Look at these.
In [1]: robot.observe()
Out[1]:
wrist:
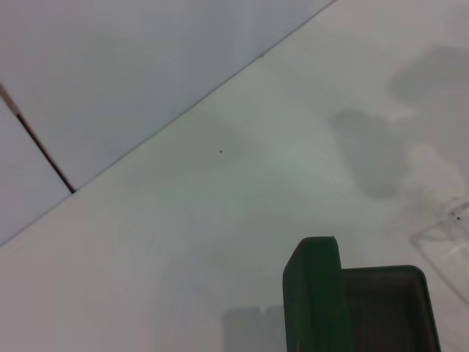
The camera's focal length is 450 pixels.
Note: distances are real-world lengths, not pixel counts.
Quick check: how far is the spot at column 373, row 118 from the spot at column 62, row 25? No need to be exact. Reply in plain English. roughly 29 cm
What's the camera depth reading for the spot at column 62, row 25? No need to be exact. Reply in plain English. Around 32 cm.
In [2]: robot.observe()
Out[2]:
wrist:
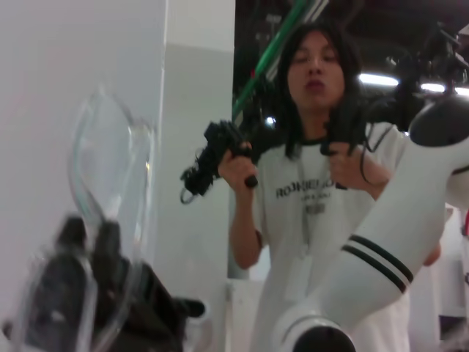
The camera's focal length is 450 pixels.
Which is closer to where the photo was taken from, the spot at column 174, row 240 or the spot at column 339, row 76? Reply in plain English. The spot at column 339, row 76 is the nearer one.
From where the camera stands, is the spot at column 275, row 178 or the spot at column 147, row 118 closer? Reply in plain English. It looks like the spot at column 147, row 118 is nearer.
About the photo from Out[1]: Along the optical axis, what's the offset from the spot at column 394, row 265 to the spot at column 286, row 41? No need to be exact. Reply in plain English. The spot at column 286, row 41 is 17 cm farther back.
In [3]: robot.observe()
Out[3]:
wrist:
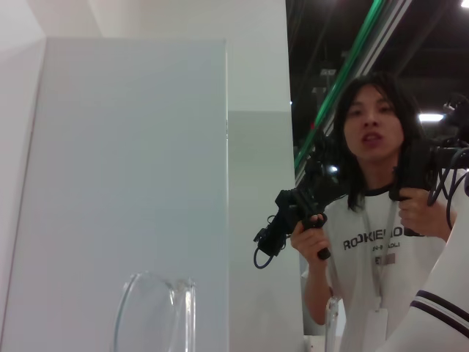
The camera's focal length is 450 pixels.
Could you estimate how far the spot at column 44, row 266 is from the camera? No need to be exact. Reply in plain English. I'd estimate 78 cm.
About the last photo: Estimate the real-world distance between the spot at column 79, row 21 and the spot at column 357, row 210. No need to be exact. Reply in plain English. approx 94 cm
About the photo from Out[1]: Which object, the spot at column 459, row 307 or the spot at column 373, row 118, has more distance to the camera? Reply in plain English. That would be the spot at column 373, row 118.
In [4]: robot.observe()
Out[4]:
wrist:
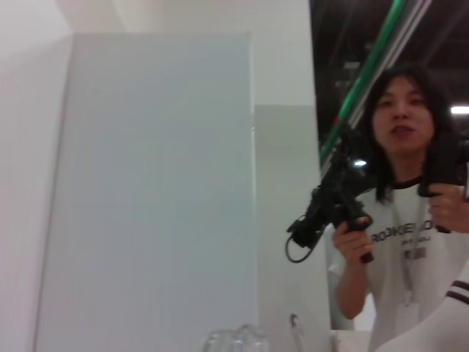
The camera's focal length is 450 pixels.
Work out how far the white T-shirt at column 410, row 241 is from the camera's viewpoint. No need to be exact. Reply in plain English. Close to 99 cm.
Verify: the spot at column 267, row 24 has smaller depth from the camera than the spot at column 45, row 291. No.
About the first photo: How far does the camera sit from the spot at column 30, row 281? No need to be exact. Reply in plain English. It's about 37 cm away.
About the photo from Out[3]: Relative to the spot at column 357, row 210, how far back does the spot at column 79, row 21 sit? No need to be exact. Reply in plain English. Around 24 cm, I think.
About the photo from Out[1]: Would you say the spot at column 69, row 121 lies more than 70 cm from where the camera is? No.
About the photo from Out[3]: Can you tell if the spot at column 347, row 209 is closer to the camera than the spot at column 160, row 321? No.
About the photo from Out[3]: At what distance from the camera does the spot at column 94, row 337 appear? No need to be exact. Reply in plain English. It's roughly 75 cm from the lens.
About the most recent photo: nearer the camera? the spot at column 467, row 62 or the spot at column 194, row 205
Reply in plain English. The spot at column 194, row 205, I think.
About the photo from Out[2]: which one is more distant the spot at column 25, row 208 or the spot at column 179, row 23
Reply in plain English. The spot at column 179, row 23 lies farther out.
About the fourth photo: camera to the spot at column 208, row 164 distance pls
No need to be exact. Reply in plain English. 85 cm or so.
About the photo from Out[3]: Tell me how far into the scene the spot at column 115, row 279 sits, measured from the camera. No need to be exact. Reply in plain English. Somewhere near 78 cm.
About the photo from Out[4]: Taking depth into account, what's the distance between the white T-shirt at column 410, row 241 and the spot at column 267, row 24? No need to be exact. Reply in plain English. That's roughly 147 cm.
